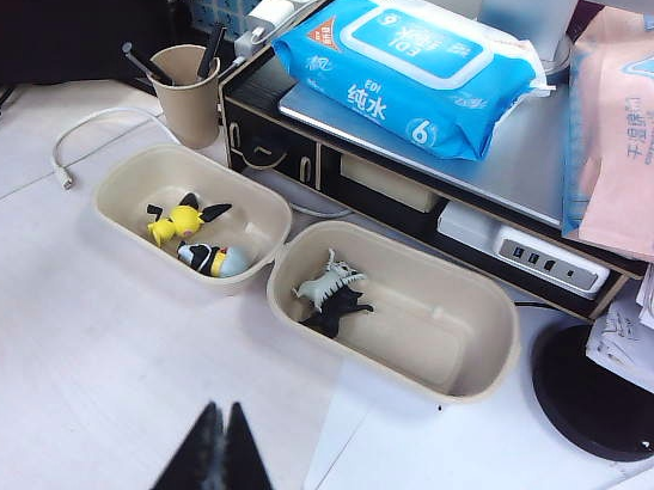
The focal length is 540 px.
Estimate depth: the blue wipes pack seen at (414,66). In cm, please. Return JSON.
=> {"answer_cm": 43.0}
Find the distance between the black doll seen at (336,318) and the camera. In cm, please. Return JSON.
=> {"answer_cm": 45.3}
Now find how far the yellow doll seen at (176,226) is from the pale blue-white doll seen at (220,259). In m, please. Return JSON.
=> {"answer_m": 0.069}
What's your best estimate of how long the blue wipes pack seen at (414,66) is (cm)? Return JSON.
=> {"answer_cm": 19.1}
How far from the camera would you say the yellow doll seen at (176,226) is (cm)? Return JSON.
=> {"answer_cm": 50.8}
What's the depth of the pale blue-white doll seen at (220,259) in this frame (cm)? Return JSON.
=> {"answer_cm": 46.4}
